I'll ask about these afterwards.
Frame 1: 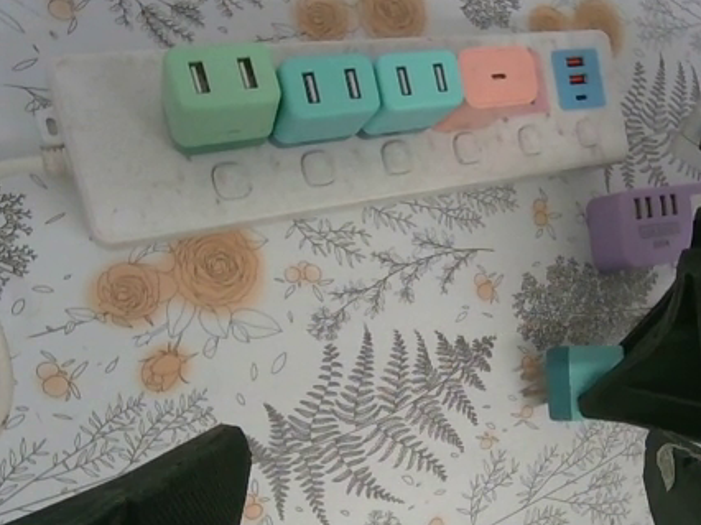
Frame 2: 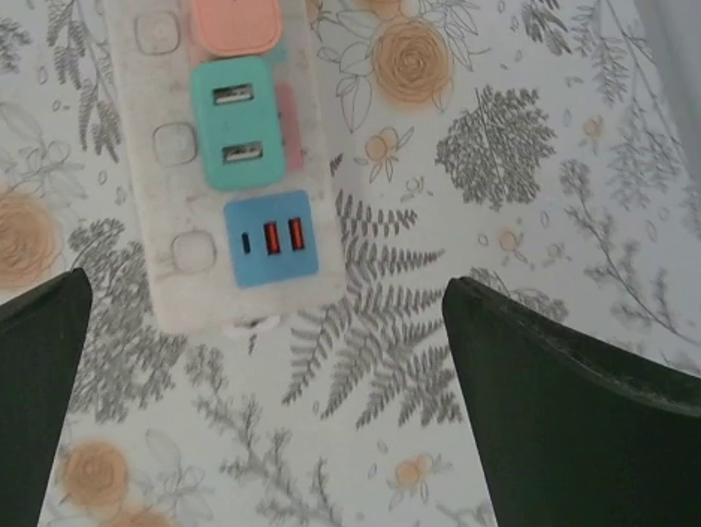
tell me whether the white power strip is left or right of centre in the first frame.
Left.

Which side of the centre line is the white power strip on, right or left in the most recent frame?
Left.

